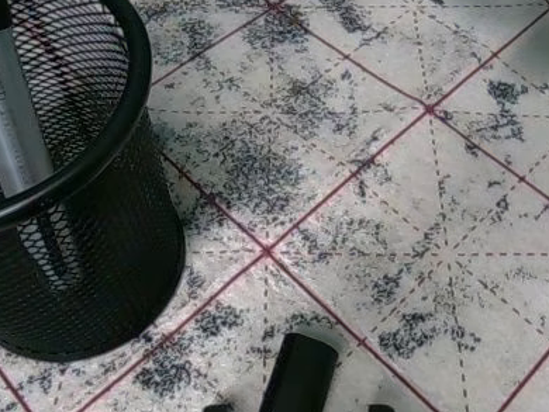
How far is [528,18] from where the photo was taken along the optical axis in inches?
11.18

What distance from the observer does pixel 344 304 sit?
203 millimetres

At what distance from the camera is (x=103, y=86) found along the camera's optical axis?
0.182m

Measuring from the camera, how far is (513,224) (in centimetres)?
22.1

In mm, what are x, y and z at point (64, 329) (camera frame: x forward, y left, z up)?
(170, 66, -39)

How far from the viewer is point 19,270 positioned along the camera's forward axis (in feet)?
0.441

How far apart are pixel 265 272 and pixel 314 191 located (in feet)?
0.135

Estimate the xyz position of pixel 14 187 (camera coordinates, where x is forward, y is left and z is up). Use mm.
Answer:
(151, 71, 5)

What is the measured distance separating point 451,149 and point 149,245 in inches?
5.43

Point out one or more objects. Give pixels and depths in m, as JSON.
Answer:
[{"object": "marker", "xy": [286, 407], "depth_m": 0.166}]

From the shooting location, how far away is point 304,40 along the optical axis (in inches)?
10.82

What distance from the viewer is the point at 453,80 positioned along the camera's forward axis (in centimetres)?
26.1

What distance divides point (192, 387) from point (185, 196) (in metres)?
0.078

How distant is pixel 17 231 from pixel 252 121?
0.140 meters

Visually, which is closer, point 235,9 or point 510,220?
point 510,220

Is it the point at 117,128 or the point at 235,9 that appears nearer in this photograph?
the point at 117,128

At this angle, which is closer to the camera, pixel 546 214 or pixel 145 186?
pixel 145 186

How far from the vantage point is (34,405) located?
182 millimetres
